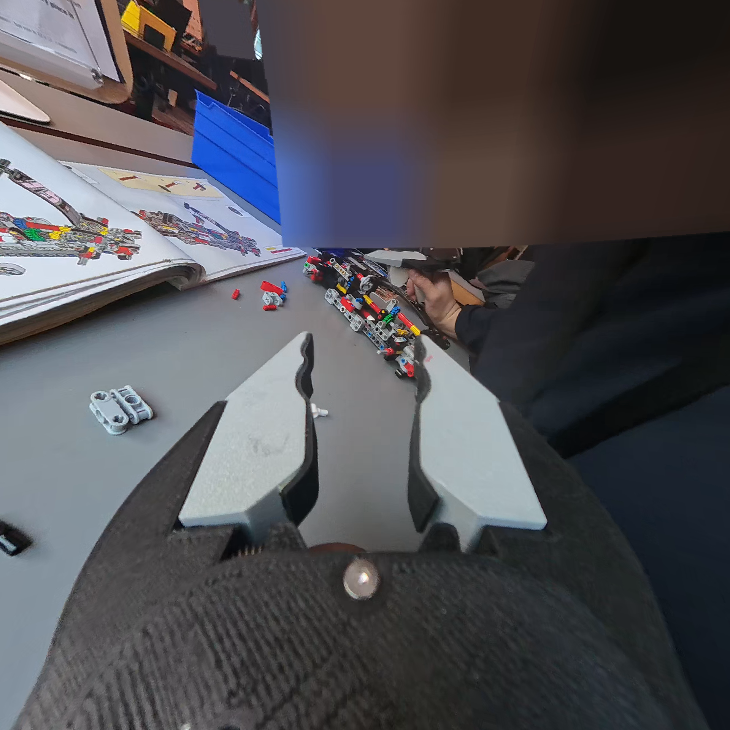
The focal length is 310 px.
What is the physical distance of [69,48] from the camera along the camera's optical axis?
1.026 feet

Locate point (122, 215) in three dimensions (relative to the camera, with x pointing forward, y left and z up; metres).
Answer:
(0.252, 0.199, 0.123)

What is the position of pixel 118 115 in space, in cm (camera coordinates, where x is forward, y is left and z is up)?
(51.9, 41.7, 42.3)

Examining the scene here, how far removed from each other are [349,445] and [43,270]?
0.698 feet

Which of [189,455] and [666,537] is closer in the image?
[189,455]

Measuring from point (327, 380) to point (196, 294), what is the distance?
0.136m

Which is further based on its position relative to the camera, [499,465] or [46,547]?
[46,547]

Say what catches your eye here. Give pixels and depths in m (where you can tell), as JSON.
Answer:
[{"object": "grey table", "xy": [165, 355], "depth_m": 0.200}, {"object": "small white peg", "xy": [321, 411]}, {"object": "open instruction booklet", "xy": [118, 237], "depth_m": 0.230}]

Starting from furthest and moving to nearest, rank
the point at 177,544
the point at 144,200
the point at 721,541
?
the point at 144,200
the point at 721,541
the point at 177,544

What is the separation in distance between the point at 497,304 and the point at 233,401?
1.216 metres

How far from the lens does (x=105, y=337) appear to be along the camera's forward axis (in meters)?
0.185

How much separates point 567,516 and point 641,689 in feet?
0.084

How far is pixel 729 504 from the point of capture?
17.3cm

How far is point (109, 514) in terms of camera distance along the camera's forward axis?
0.125 m

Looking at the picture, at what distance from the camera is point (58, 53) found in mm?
296

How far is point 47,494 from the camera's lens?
4.72 inches

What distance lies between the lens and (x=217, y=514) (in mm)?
63

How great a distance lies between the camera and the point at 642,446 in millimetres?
214
